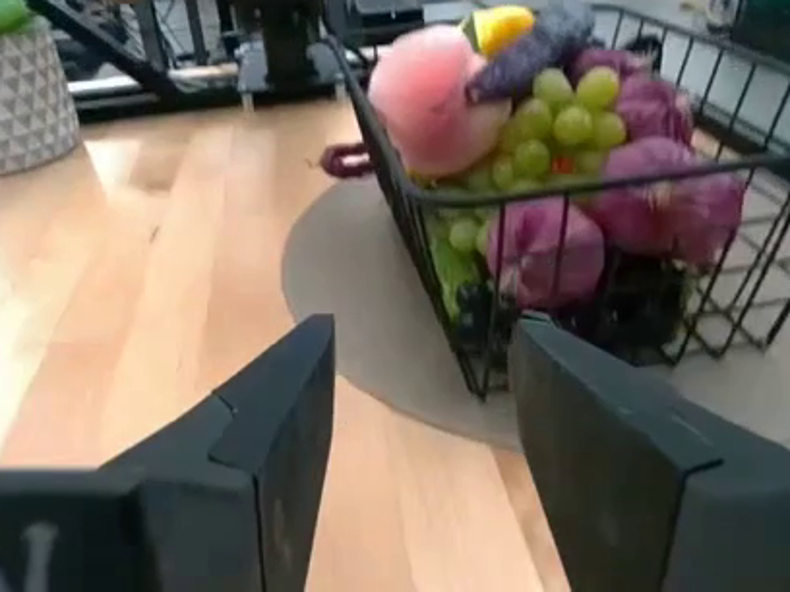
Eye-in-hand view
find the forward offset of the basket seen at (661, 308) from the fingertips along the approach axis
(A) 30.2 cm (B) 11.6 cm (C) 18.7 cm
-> C
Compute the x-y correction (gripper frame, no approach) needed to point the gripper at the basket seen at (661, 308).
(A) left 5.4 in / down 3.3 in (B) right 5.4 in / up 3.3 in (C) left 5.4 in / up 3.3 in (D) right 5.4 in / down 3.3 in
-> D
